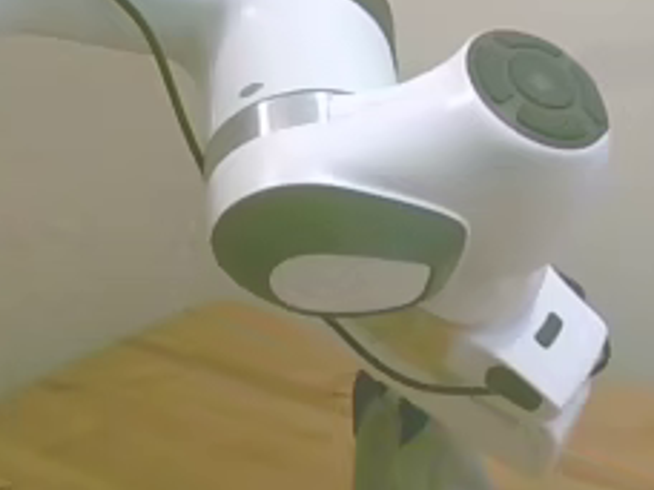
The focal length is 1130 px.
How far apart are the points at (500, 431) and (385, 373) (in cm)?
7.4
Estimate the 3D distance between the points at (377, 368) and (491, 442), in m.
0.078
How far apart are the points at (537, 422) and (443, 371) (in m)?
0.063
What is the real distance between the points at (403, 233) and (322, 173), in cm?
4.3
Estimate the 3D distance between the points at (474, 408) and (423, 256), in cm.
18.0
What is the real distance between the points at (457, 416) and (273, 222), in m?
0.230
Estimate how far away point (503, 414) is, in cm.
62.0
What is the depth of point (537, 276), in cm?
55.6
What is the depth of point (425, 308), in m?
0.554
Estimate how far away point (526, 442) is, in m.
0.623
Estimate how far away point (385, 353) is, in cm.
64.4
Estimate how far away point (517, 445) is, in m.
0.629
